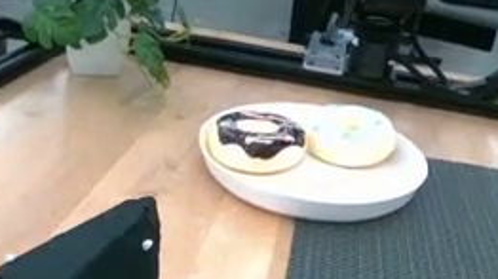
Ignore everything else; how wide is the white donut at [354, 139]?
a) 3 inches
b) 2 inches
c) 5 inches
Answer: a) 3 inches
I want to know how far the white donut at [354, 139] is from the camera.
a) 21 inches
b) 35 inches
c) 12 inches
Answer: a) 21 inches
